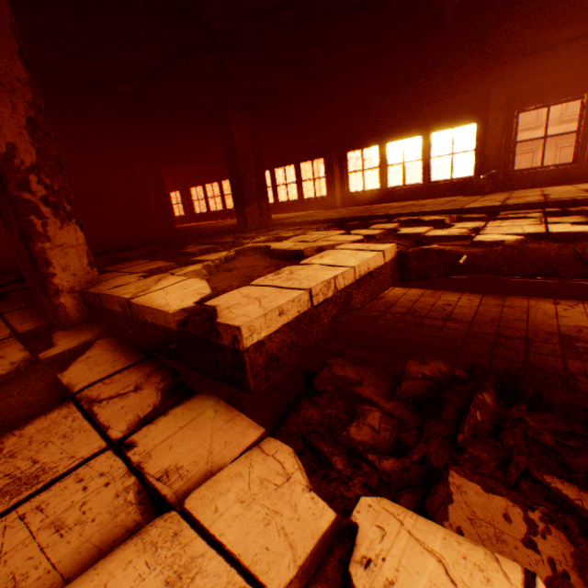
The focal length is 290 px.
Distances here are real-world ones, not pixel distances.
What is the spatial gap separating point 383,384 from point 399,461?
4.62 feet

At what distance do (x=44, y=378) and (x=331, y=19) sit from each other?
4.62 m

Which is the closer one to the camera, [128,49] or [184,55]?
[128,49]

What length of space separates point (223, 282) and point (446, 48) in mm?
5901

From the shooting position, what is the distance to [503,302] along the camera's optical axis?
838 centimetres

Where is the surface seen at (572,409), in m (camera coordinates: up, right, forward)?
(-1.46, 3.54, 3.73)

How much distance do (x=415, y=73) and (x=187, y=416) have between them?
24.8 ft

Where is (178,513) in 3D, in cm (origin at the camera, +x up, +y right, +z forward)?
(-85, -44, 113)

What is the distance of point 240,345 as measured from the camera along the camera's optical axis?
52.6 inches

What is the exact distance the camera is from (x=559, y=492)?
241 cm

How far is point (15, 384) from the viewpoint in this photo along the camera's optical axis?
194 cm

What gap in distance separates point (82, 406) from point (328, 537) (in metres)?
1.52

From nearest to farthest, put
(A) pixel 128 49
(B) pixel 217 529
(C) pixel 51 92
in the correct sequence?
(B) pixel 217 529 → (A) pixel 128 49 → (C) pixel 51 92

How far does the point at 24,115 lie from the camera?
2.17m

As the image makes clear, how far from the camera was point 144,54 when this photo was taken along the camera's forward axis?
4.20 metres

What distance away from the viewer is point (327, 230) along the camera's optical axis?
4.89 metres

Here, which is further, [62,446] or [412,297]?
[412,297]

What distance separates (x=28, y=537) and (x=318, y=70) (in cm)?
667

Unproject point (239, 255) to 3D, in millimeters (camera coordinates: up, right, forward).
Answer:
(480, -688, 3701)

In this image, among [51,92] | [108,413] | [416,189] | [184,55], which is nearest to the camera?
[108,413]

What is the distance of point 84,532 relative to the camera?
112cm

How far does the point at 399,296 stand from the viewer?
9.93 metres

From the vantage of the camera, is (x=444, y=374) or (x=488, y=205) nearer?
(x=444, y=374)
